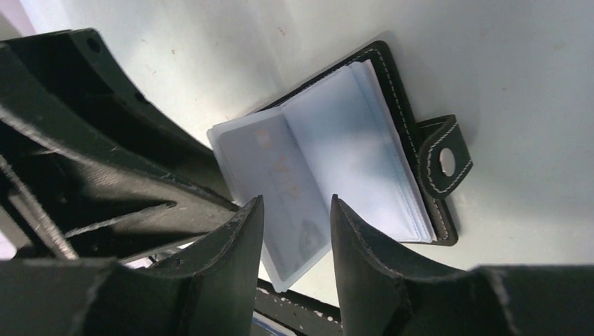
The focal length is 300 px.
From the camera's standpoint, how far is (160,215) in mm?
144

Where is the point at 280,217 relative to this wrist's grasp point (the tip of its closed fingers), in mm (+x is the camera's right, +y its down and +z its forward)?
(-9, 10, 14)

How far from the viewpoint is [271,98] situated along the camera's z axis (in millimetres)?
204

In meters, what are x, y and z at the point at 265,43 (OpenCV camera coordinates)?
(-0.021, -0.078, 0.188)

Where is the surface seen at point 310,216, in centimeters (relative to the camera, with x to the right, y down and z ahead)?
(0.6, 2.9, 17.9)

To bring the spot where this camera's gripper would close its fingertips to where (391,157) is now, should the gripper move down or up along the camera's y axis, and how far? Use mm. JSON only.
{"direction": "up", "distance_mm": 22}

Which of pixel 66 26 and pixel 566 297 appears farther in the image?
pixel 66 26

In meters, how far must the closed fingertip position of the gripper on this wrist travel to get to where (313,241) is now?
0.038

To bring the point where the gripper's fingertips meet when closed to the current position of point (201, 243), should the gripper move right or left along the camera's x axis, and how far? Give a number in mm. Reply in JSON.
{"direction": "left", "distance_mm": 27}

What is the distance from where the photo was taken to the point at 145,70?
13.02 inches

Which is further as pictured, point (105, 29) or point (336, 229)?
point (105, 29)

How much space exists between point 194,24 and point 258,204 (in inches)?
6.91

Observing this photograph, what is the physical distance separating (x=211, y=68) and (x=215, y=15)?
4.1cm

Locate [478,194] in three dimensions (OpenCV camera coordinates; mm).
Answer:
(79, 12, 132)

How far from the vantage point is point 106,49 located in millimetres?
157

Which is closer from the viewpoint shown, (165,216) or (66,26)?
(165,216)

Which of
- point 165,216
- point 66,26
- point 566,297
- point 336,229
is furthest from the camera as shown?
point 66,26

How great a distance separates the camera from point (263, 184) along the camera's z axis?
0.541ft

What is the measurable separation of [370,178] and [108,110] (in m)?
0.138

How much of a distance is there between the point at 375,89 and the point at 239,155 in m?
0.076

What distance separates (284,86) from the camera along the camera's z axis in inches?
7.49

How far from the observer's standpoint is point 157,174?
134 millimetres

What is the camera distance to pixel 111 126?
0.506ft

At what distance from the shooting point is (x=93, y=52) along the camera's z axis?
0.487ft

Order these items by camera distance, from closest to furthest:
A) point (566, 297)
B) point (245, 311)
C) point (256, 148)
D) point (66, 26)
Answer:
point (566, 297)
point (245, 311)
point (256, 148)
point (66, 26)

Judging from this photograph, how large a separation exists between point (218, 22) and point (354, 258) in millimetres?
194

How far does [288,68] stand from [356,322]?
0.472 feet
